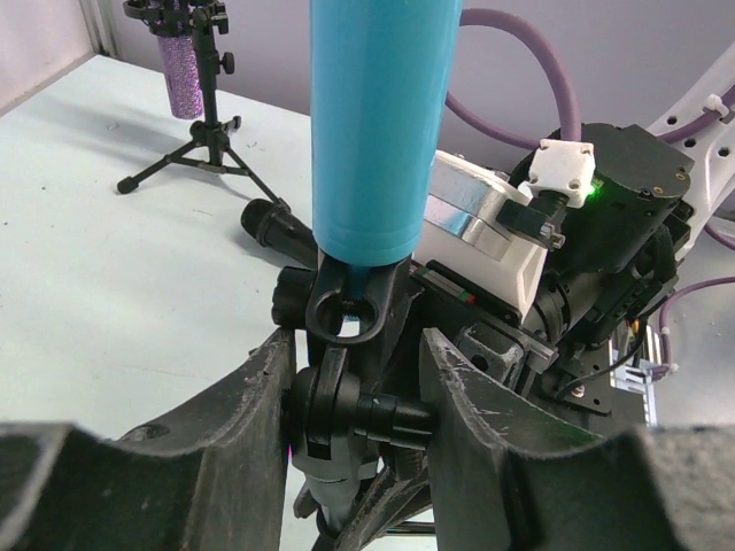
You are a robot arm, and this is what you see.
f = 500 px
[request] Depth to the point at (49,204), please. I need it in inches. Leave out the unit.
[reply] 21.6
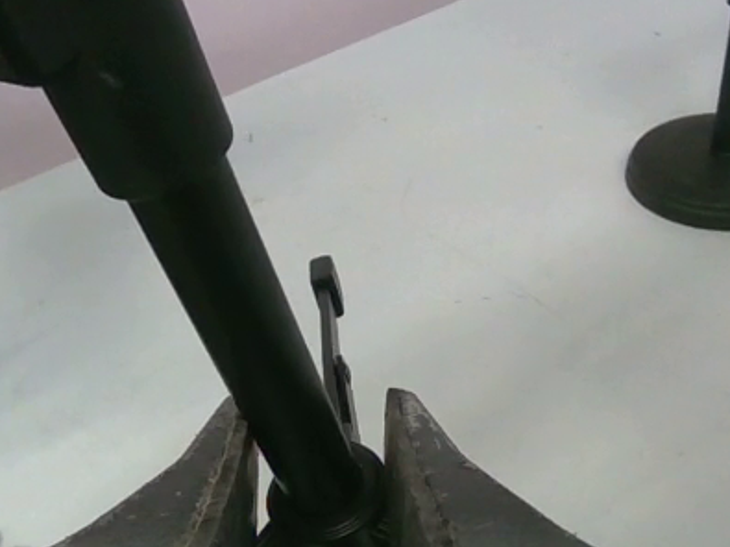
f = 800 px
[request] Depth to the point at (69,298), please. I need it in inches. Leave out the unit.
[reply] 19.7
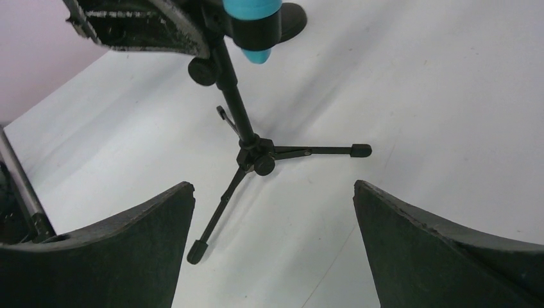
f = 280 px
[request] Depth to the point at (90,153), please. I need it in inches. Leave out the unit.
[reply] 17.1
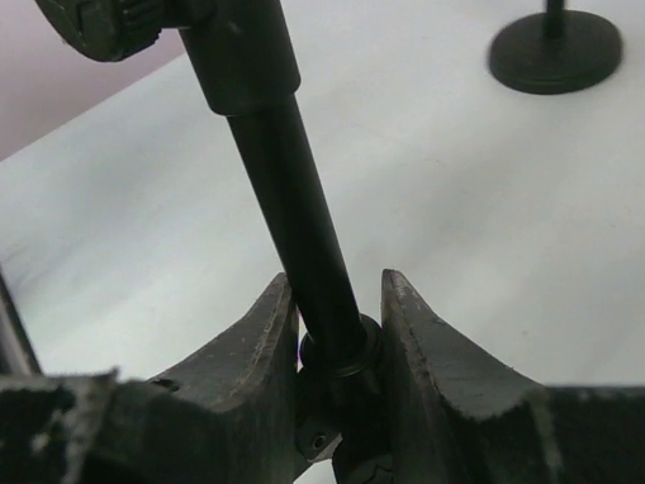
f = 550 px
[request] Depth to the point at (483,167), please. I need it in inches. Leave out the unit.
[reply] 15.6
